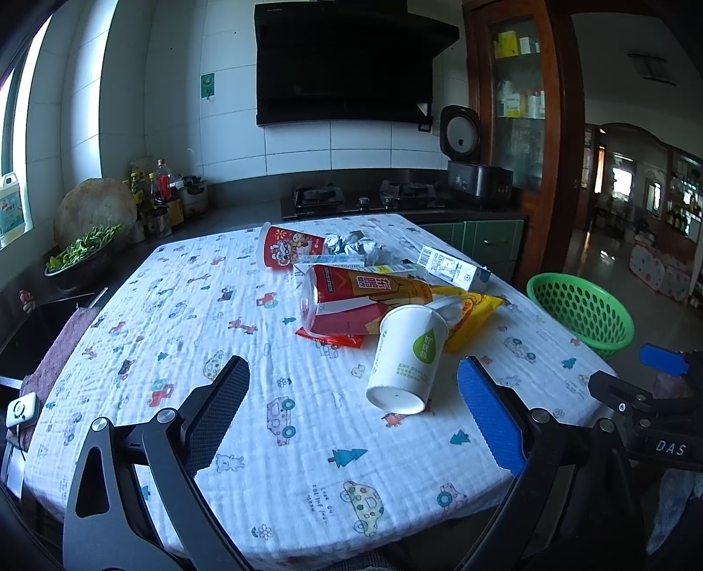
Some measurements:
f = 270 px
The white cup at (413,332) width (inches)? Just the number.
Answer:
2.3
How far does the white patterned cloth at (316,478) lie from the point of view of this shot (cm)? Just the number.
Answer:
16.9
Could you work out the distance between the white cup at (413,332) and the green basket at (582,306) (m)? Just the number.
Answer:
0.554
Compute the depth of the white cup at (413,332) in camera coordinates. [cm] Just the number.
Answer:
22.8
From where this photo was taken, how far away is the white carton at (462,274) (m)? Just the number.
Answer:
0.377
